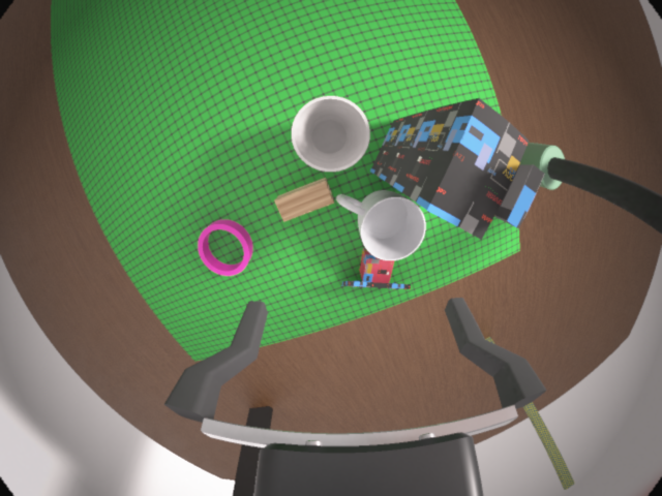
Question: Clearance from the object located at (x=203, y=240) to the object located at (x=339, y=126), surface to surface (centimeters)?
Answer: about 16.7 centimeters

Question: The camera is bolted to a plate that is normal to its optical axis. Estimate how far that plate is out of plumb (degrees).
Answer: about 66°

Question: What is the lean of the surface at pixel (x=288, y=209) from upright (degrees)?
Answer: about 90°

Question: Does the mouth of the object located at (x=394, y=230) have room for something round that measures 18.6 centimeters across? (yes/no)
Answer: no

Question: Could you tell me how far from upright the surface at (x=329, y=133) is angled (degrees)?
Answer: about 90°

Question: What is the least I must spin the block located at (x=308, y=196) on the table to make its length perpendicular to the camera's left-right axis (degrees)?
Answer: about 72°

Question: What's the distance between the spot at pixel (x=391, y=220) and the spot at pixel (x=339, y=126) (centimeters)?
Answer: about 16.8 centimeters

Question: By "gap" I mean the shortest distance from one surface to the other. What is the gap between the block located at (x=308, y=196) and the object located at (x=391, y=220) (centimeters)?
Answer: about 0.6 centimeters

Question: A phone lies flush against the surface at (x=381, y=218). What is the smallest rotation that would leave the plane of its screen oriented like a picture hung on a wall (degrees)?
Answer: about 90°

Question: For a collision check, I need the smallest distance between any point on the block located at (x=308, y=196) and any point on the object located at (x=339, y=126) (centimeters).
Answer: about 3.0 centimeters

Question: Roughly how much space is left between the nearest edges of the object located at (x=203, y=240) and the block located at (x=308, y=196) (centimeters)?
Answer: about 7.4 centimeters

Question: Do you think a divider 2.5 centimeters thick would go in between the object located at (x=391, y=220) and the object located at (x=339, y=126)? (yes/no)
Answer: yes

